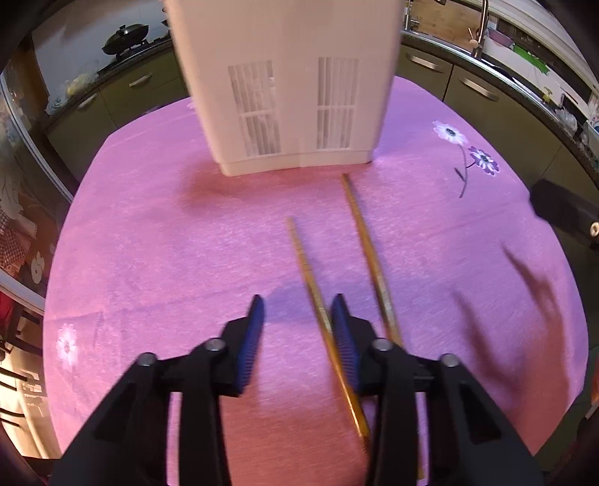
- Need depth of the surface at column 471, row 319 from the camera. In centimeters, please.
- I'd say 11.7cm.
- How far into the scene is the surface at column 378, row 325, counting from the camera (centimeters)?
- 12.1cm, roughly.
- Is the surface at column 344, row 346 set back farther from the camera than the surface at column 178, row 369? Return a boolean.
- True
- What's the depth to the surface at column 321, row 96 (centimeters)?
- Close to 12.7cm.
- The surface at column 369, row 340 and the surface at column 113, row 277: how much farther off is the second one (centimeters)?
- 6.1cm, approximately.
- Give me the direct distance from the surface at column 321, row 96 to the surface at column 471, row 319. In centimeters, please.
- It comes to 17.9cm.
